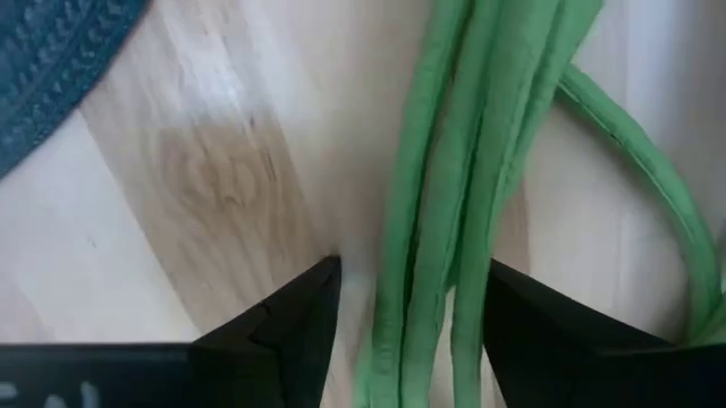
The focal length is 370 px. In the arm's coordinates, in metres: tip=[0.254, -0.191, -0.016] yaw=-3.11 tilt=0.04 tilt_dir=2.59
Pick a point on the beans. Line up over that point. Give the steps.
Beans: pixel (455, 204)
Going straight down, the gripper lands at: (400, 271)
Gap right in the picture ≈ 0.009 m
Gap up in the picture ≈ 0.028 m
Picture right, in the arm's axes = (cos(yaw), sin(yaw)) = (cos(-3.11), sin(-3.11)) = (-1.000, -0.032)
Picture up, in the arm's axes = (-sin(yaw), cos(yaw)) = (0.032, -1.000)
Move = gap right * picture right + gap up * picture up = 0.009 * (-1.000, -0.032) + 0.028 * (0.032, -1.000) = (-0.008, -0.028) m
Goal = tip + move = (0.254, -0.191) + (-0.008, -0.028) = (0.246, -0.219) m
Length of the move = sqrt((-0.008)^2 + (-0.028)^2) = 0.029 m
Already lined up (within 0.02 m)? 0.029 >= 0.02, so no
